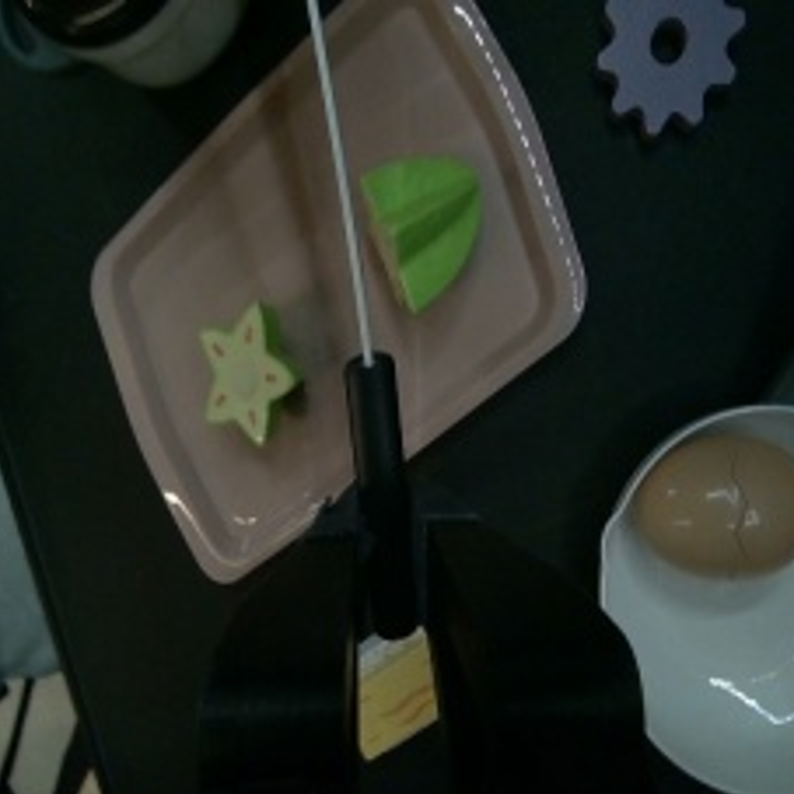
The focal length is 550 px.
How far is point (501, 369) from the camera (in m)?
0.240
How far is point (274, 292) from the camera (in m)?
0.271
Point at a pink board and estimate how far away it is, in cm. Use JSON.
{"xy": [508, 141], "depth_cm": 23.3}
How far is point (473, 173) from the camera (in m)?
0.227
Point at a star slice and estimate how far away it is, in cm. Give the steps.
Location: (250, 372)
Edge pixels: (208, 396), (288, 361)
Size in the image = √((288 − 208)² + (396 − 361)²) = 87 px
Actual size ≈ 4.0 cm
Depth = focal length × actual size ÷ size in the image = 550 × 4.0 ÷ 87 = 25.3 cm
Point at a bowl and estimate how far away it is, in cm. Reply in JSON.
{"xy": [753, 666], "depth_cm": 22.7}
